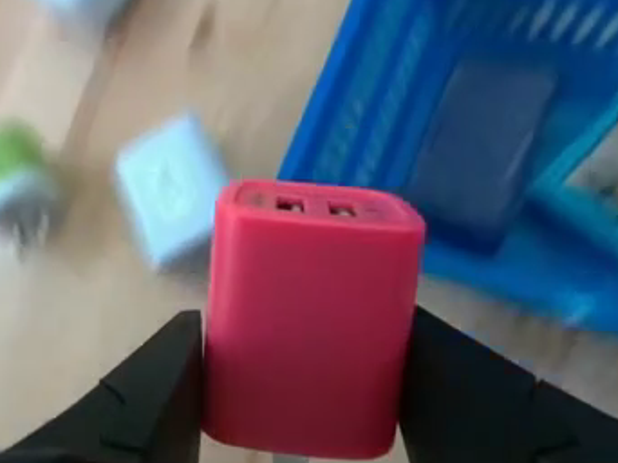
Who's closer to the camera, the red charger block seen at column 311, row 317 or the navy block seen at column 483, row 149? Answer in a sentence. That's the red charger block.
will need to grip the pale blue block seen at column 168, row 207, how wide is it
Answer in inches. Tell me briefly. Best guess: 1.5 inches.
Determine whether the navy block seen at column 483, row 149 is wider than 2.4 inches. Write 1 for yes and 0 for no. 0
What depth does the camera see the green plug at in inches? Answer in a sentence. It's roughly 8.6 inches from the lens.
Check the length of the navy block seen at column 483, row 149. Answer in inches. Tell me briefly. Maybe 2.4 inches.
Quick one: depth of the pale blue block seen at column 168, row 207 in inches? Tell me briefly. Roughly 7.8 inches.
